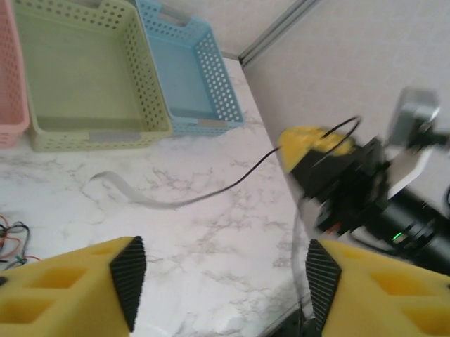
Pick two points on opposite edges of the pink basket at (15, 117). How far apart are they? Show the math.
Real size ≈ 17.2 cm
Opposite edges: (14, 17), (14, 144)
Apparent size = 144 - 17 = 127 px
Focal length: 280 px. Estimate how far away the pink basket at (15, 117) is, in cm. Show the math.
Depth = focal length · real size / apparent size = 280 · 17.2 / 127 = 37.9 cm
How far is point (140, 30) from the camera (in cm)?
53.1
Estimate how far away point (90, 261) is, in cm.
7.3
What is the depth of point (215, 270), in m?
0.535
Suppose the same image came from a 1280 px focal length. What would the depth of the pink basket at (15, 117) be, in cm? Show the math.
Depth = focal length · real size / apparent size = 1280 · 17.2 / 127 = 173.4 cm
